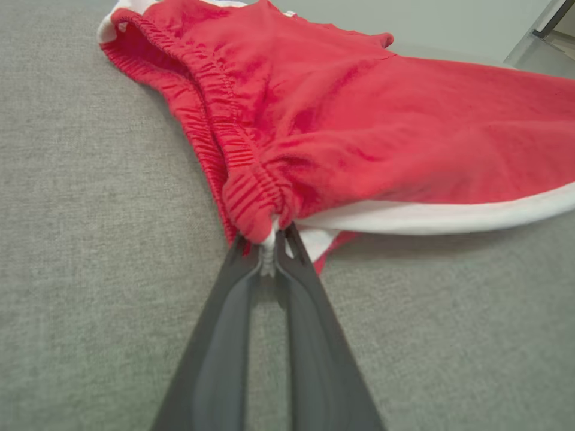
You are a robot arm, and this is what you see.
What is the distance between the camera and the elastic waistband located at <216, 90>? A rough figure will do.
The depth is 6 inches.
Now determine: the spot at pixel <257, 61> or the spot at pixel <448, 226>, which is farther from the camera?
The spot at pixel <257, 61> is more distant.
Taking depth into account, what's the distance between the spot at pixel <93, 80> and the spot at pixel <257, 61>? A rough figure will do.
About 4 inches apart.
